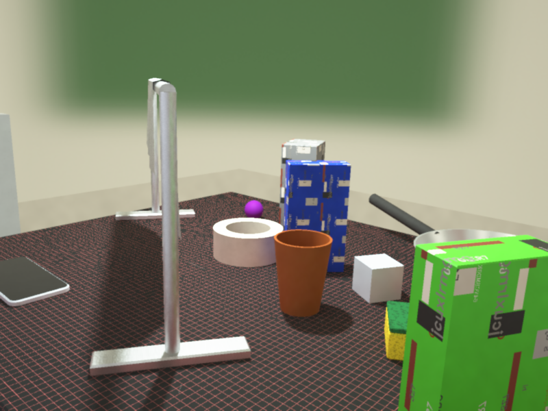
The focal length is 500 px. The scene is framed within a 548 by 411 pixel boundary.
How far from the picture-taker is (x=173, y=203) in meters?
0.470

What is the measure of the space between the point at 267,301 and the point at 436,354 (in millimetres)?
376

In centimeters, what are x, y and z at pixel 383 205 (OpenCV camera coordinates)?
(21.1, -0.1, 95.0)

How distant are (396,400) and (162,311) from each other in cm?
30.6

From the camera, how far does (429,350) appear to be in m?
0.311

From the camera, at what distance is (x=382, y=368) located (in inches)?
20.28

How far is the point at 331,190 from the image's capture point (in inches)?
29.10

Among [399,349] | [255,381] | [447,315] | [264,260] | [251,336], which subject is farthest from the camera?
[264,260]

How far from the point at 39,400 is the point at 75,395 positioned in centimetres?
3.0

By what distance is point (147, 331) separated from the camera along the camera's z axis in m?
0.575

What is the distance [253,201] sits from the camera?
1.041 m

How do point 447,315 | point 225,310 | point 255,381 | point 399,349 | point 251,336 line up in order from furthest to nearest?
1. point 225,310
2. point 251,336
3. point 399,349
4. point 255,381
5. point 447,315

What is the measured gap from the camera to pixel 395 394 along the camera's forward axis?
47.3 cm

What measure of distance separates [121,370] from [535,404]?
0.363m

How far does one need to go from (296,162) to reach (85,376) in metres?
0.404

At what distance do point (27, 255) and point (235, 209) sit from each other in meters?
0.454

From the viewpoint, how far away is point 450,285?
28.9 centimetres

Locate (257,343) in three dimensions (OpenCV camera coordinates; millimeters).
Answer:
(-18, 155, 557)

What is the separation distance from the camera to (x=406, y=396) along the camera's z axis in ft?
1.108

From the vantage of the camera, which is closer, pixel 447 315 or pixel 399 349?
pixel 447 315

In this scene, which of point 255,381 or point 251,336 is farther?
point 251,336

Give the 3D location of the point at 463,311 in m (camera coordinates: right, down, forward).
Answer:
(0.112, 0.062, 0.292)
